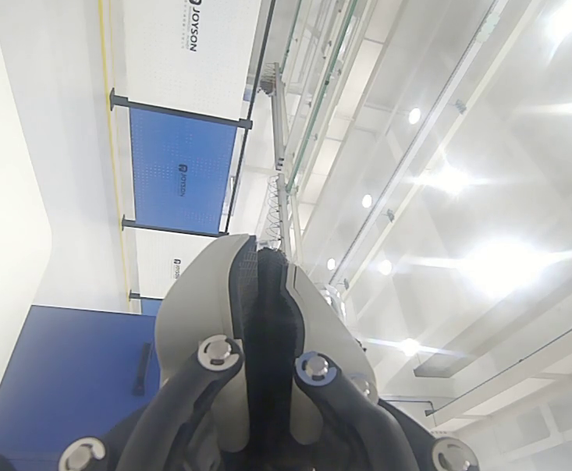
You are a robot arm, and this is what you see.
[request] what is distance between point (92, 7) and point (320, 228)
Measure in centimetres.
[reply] 522.6
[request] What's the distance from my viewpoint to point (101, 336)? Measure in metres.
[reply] 0.852
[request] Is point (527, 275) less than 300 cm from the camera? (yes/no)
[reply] no
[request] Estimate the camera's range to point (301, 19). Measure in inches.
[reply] 240.7
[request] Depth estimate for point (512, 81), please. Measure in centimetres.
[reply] 418.3
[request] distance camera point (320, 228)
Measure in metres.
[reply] 7.047
